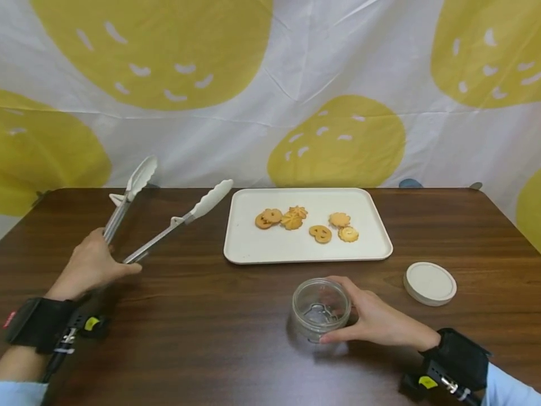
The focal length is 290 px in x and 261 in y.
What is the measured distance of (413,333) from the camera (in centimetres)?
31.8

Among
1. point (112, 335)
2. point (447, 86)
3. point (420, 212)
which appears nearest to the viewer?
point (112, 335)

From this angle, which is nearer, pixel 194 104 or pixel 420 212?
pixel 194 104

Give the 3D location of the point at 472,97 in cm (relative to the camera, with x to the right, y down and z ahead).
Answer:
(38.8, -22.4, 52.2)

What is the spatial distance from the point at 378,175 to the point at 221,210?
368 millimetres

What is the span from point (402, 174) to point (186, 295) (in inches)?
21.10

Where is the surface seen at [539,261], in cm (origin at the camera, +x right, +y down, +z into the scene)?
(50.3, 12.2, 49.5)

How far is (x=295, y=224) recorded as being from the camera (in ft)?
1.858

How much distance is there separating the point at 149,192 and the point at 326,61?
0.478 meters

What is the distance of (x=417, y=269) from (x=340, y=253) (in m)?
0.130

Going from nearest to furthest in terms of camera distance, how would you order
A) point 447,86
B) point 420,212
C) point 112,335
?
1. point 112,335
2. point 447,86
3. point 420,212

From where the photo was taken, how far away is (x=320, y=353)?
0.390m

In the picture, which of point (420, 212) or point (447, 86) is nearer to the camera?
point (447, 86)

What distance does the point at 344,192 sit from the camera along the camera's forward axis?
63.9cm

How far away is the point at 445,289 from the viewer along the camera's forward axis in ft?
1.424

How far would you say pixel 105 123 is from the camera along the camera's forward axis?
55.0 centimetres

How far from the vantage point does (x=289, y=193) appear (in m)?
0.640

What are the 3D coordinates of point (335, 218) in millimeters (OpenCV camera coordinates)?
(132, 35, 577)

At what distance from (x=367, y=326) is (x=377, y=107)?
0.424 m

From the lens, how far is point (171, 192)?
68.8cm

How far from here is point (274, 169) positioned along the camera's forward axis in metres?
0.638

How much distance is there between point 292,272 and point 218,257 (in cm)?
13.1

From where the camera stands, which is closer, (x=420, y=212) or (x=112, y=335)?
(x=112, y=335)
